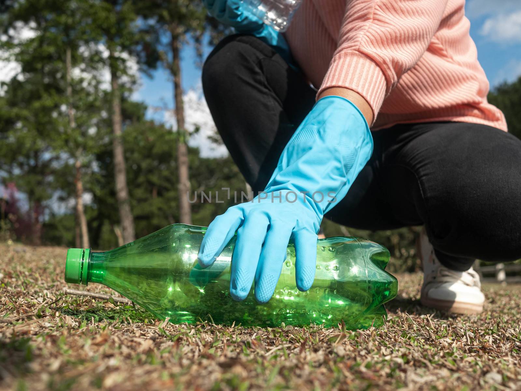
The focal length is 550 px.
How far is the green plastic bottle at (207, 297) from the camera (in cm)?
53.1
